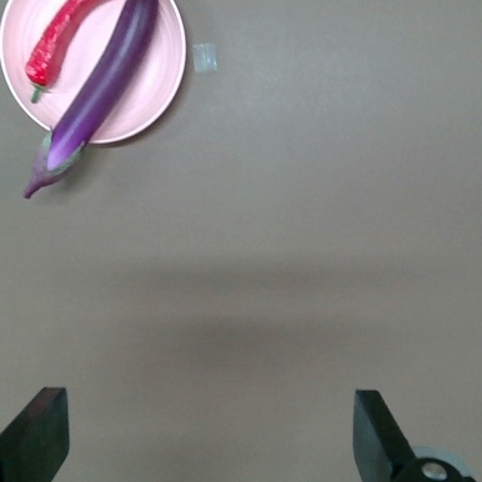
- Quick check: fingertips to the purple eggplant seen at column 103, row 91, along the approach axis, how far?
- 13.2 inches
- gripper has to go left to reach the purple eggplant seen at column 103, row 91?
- yes
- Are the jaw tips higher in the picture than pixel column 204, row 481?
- yes
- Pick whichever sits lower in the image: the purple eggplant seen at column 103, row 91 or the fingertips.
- the fingertips
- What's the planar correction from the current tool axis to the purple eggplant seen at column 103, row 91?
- 5.2 inches to the left and 6.2 inches up
